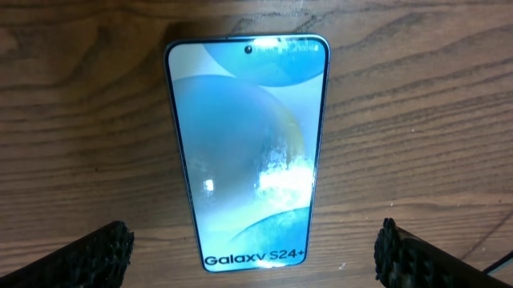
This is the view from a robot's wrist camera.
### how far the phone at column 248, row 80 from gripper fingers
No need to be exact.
7 cm

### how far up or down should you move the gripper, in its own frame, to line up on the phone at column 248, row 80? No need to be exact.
5 cm up

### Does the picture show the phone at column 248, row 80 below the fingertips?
no

